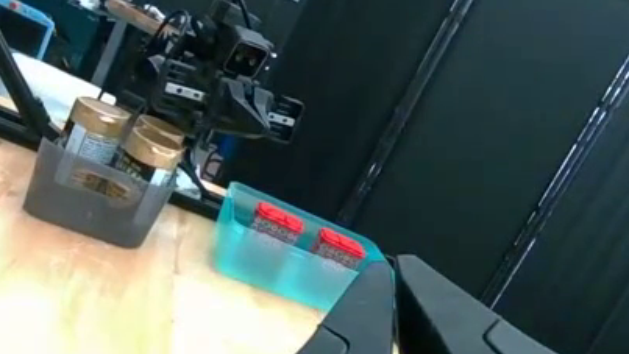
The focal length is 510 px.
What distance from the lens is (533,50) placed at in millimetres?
1461

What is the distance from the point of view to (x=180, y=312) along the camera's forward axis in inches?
18.78

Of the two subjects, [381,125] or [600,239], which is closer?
[381,125]

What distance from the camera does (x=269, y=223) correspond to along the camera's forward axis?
0.648m

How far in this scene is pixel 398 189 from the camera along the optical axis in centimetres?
151.6

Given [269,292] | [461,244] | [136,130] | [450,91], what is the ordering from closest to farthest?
1. [136,130]
2. [269,292]
3. [450,91]
4. [461,244]

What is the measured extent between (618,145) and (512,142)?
0.394 meters

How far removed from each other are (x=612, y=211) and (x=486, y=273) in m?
0.492

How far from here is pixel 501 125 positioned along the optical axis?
149.4 cm

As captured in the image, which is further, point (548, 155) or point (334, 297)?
point (548, 155)

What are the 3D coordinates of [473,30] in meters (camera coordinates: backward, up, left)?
(-1.436, 0.418, -0.456)

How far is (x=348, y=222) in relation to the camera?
4.956 ft

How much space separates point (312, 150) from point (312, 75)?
0.701ft

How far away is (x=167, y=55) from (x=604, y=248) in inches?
64.53

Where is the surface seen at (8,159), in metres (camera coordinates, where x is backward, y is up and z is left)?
(-0.591, 0.019, 0.347)

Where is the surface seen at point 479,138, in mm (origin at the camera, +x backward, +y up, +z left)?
(-1496, 116, -496)

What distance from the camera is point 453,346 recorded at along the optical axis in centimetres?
6.6

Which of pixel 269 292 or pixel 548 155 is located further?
pixel 548 155

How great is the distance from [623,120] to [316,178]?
3.294 feet

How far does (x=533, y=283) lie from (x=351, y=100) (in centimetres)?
85.2

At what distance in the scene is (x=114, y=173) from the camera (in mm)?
530

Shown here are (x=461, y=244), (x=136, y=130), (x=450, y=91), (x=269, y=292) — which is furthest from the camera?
(x=461, y=244)

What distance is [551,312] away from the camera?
5.491 feet
